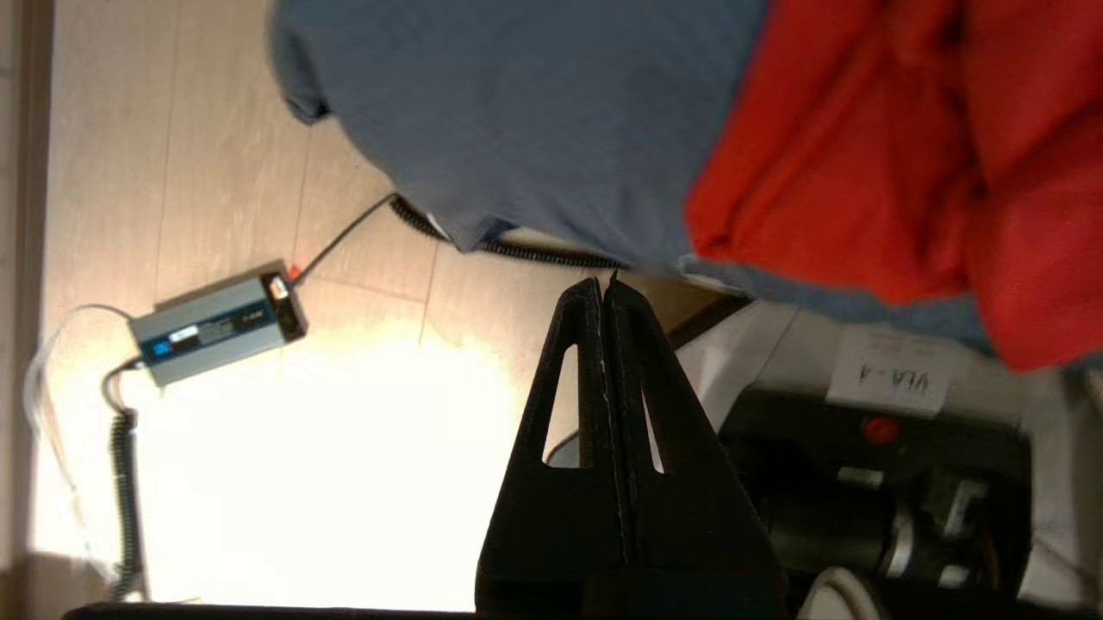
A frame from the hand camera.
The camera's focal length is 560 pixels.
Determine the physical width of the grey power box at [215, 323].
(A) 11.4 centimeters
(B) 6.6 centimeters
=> A
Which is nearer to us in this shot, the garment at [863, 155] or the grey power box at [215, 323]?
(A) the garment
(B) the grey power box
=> A
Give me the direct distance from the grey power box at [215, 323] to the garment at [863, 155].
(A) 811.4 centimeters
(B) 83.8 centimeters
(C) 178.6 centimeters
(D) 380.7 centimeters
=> B
